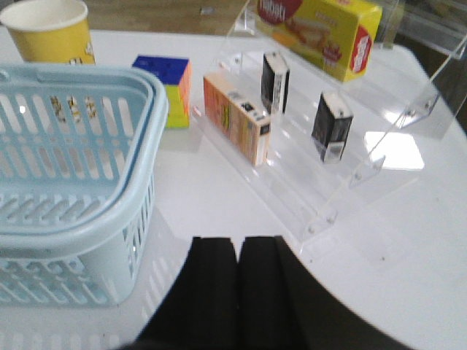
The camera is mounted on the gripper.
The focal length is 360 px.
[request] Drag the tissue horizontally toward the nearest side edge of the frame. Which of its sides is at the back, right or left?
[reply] left
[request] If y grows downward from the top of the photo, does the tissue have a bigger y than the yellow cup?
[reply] yes
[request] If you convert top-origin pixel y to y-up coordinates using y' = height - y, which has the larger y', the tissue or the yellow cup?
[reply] the yellow cup
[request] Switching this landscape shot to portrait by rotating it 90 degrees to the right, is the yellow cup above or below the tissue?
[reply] above
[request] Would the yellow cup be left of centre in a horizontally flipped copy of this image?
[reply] no
